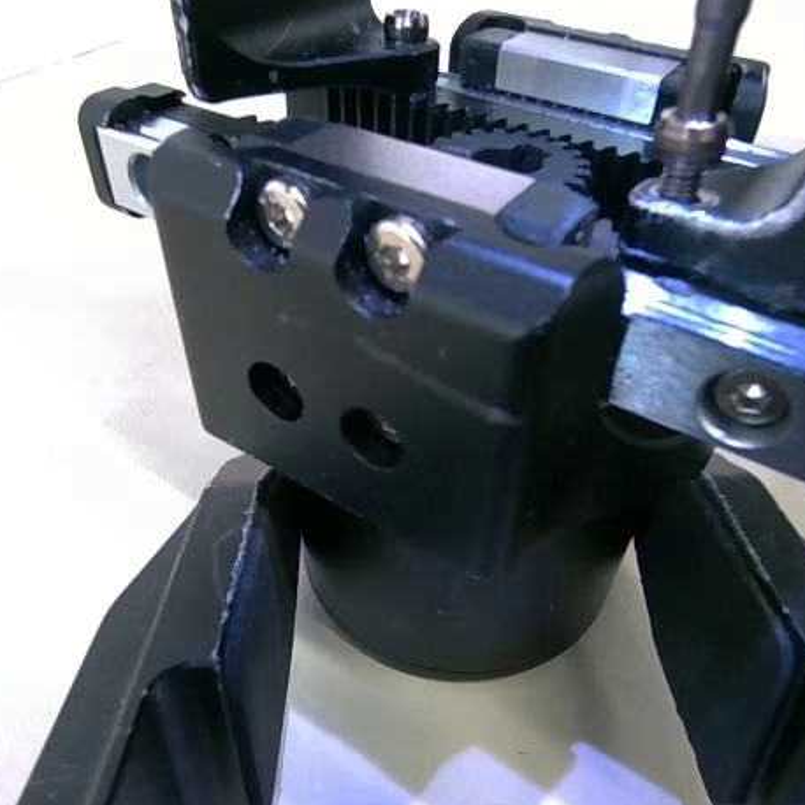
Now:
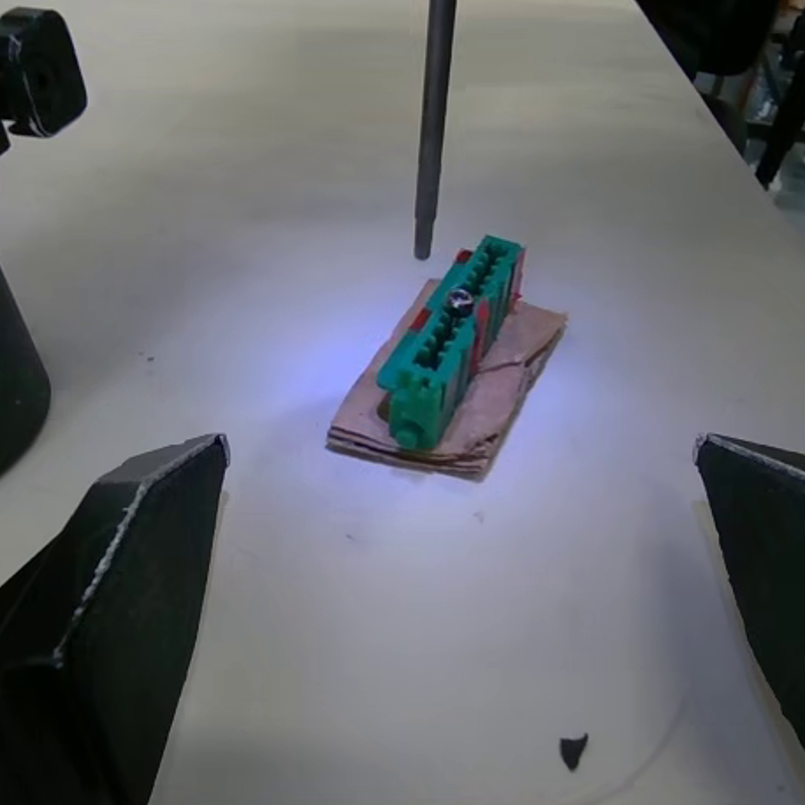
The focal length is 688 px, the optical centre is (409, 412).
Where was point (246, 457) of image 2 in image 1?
out of view
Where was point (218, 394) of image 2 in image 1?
hidden
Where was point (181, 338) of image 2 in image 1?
hidden
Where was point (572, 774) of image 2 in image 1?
out of view
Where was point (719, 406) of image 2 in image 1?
out of view
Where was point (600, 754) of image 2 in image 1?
out of view
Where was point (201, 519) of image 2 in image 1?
on the gripper
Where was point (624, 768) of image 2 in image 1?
out of view
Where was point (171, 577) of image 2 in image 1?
on the gripper
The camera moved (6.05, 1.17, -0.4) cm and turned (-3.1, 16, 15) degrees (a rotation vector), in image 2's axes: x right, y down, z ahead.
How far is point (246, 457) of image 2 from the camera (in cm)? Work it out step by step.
Match in image 1: out of view, so can't triangulate
Depth ≈ 11.2 cm
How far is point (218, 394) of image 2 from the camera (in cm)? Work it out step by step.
Match in image 1: hidden, so can't triangulate
Depth ≈ 12.2 cm
